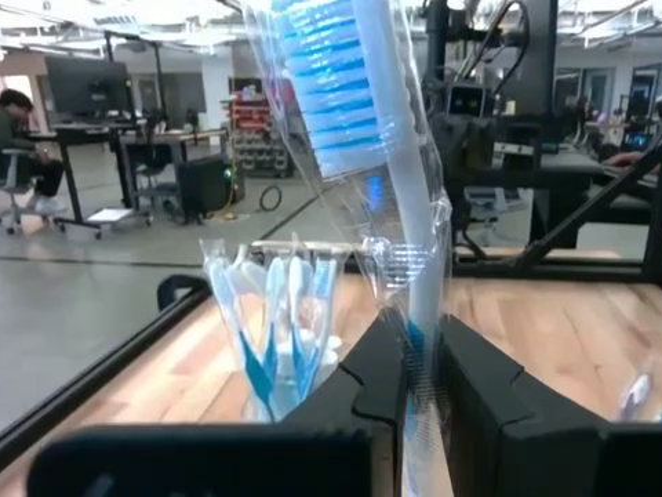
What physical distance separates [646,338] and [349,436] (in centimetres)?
63.8

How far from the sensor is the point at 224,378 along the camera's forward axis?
1.669 feet

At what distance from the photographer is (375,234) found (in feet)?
0.314

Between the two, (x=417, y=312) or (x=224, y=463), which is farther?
(x=417, y=312)

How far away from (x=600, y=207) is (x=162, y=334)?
0.682m

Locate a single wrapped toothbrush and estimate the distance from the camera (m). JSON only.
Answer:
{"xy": [371, 152], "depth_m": 0.091}

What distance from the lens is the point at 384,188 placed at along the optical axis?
0.302ft

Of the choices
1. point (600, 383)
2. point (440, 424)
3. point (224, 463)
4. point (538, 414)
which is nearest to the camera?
point (224, 463)

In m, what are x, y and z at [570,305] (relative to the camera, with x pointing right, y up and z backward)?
(0.352, -0.084, -0.622)

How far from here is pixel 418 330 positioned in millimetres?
92

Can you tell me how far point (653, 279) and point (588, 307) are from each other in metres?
0.172

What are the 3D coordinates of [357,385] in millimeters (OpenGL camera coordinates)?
(4, -21, -69)

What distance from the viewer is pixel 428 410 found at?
0.092 meters

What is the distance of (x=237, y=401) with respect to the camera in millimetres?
470

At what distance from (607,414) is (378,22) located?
459mm

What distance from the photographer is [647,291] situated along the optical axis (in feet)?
2.124

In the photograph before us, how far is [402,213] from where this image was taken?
0.092 meters

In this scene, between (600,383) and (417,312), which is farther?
(600,383)
